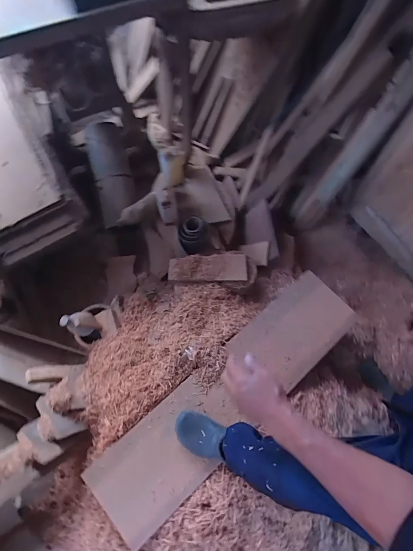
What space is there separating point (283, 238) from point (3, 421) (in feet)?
4.36

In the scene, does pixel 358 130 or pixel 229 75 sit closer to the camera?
pixel 358 130

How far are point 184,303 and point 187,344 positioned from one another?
0.20 meters

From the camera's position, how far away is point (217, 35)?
116.3 cm

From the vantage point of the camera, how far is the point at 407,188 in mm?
1160

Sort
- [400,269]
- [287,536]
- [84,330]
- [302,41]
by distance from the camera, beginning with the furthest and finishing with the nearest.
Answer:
1. [400,269]
2. [302,41]
3. [84,330]
4. [287,536]

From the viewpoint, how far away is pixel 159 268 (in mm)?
1480

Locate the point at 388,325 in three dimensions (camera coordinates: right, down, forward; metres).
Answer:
(0.797, 0.223, 1.298)

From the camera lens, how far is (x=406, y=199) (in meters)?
1.19

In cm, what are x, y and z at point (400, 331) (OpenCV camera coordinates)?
(84.0, 24.2, 128.1)

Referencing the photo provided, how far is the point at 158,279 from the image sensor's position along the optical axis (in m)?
1.40

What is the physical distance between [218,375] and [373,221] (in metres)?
1.01

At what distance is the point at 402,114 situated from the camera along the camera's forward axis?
115.7 centimetres

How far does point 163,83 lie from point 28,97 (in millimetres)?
731

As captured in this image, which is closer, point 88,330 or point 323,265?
point 88,330

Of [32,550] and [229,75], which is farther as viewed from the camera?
[229,75]

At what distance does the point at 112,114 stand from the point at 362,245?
150.5 cm

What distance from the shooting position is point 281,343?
1030mm

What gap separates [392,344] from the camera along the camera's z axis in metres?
1.28

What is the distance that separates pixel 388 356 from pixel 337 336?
362 mm

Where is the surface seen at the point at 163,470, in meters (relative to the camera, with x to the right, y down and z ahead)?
(-0.130, 0.583, 0.867)

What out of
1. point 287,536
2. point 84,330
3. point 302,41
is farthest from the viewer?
point 302,41

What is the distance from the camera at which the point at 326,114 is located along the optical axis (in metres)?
1.18
